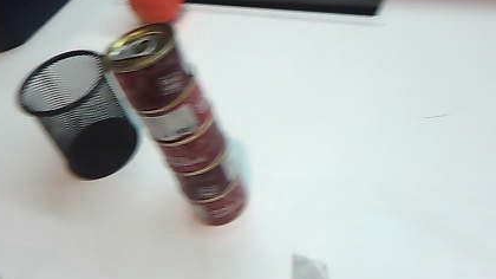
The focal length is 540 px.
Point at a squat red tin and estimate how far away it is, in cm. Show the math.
Position in the image: (144, 60)
Endpoints: (118, 81), (180, 55)
Span in pixels = sqrt((180 - 118)^2 + (81 - 55)^2) = 67 px
Real span: about 4.5 cm
Distance = focal length * real span / span in pixels = 540 * 4.5 / 67 = 36.3 cm
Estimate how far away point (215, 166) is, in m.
0.41
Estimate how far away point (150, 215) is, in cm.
48.3
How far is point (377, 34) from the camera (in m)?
0.57
